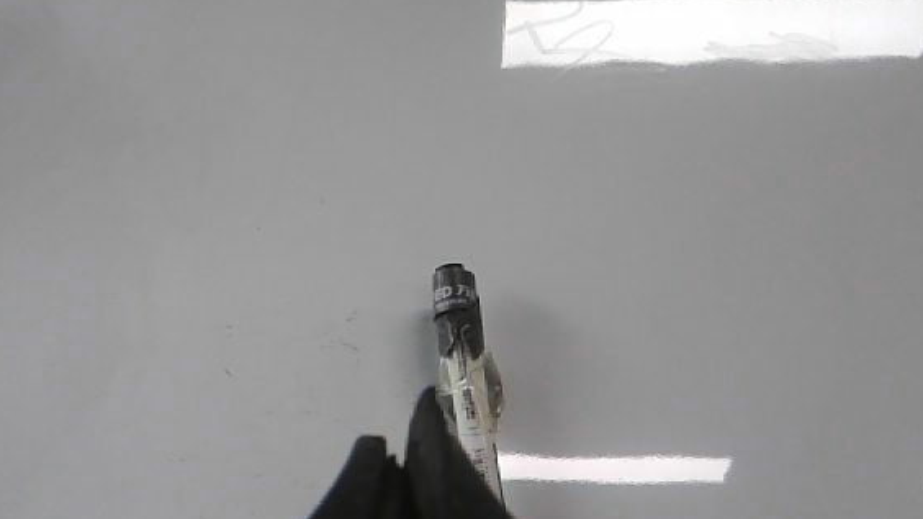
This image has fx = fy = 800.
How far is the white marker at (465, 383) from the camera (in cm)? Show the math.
Actual size ≈ 2.9 cm
Edge pixels: (439, 385), (501, 382)
Size in the image = √((501 - 439)² + (385 - 382)²) = 62 px
Depth = focal length · actual size / size in the image = 800 · 2.9 / 62 = 37.4 cm
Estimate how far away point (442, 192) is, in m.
0.392
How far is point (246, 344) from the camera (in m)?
0.372
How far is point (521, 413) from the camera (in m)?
0.363
